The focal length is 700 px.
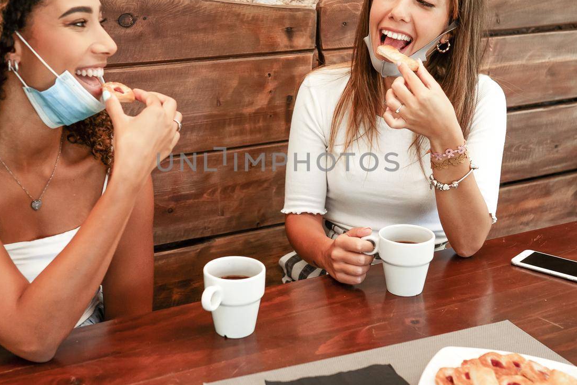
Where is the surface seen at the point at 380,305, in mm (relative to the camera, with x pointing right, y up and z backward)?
(170, -208, -1302)

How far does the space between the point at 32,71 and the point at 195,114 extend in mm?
760

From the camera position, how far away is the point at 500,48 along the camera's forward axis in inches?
98.7

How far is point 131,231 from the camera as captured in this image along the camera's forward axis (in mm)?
1593

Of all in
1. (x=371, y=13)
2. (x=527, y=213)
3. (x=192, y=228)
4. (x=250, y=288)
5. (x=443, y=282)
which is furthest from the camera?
(x=527, y=213)

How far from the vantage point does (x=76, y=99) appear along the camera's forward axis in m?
1.36

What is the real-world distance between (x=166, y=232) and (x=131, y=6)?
678 millimetres

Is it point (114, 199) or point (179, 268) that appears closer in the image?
point (114, 199)

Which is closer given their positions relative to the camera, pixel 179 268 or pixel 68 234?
pixel 68 234

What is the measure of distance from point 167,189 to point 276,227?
1.36 ft

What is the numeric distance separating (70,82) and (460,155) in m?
0.83

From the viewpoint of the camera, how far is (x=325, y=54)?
7.29 feet

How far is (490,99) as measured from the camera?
1.81 metres

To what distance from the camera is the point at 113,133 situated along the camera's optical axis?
157 cm

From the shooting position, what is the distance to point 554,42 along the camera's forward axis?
103 inches

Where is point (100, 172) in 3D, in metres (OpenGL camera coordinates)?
(-0.43, 0.05, -1.59)

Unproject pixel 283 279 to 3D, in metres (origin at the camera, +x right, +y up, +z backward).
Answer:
(-0.01, -0.23, -1.91)

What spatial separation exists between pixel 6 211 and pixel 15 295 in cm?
30

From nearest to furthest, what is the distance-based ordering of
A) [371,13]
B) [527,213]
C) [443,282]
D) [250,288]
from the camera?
[250,288], [443,282], [371,13], [527,213]

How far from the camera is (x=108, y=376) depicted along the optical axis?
107 cm

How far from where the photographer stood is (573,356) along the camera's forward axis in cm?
115

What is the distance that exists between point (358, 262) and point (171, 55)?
3.12ft

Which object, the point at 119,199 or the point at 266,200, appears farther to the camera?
the point at 266,200
